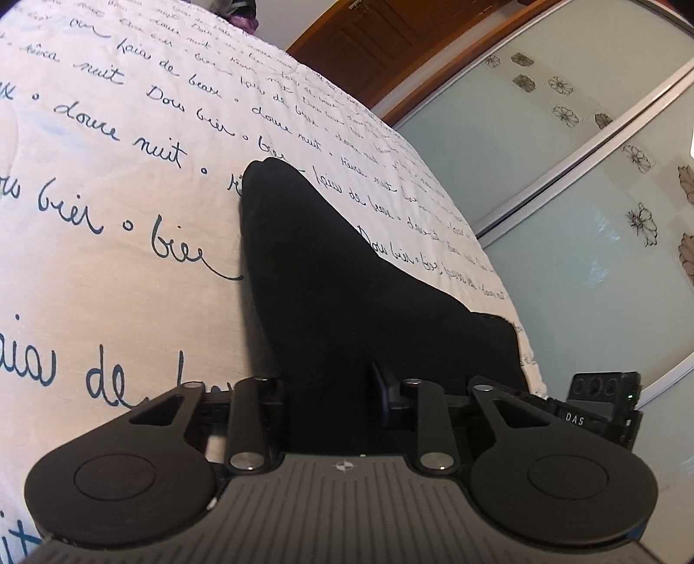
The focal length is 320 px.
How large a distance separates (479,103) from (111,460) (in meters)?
1.494

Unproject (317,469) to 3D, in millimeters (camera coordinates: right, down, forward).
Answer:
(-6, 36, 59)

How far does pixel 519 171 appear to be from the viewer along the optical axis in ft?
3.132

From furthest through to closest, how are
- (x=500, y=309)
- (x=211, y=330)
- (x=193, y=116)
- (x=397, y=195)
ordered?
(x=500, y=309)
(x=397, y=195)
(x=193, y=116)
(x=211, y=330)

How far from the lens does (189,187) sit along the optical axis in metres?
0.151

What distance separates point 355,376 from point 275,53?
0.549m

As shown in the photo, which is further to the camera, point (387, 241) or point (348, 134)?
point (348, 134)

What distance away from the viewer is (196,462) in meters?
0.056

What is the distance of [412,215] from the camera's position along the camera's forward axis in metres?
0.413

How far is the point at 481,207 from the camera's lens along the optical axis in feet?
3.403

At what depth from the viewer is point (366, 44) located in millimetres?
1910

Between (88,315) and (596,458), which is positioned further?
(88,315)

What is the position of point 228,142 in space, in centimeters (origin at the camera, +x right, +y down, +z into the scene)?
(-8.2, -10.6, 20.1)

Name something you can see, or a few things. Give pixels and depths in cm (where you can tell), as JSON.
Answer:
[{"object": "white bedspread", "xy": [130, 208], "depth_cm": 11.6}, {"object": "black pants", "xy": [347, 295]}]

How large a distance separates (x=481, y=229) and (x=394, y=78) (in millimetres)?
1974

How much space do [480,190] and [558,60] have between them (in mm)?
758

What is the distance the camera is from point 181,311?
114 mm

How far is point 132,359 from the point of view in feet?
0.295
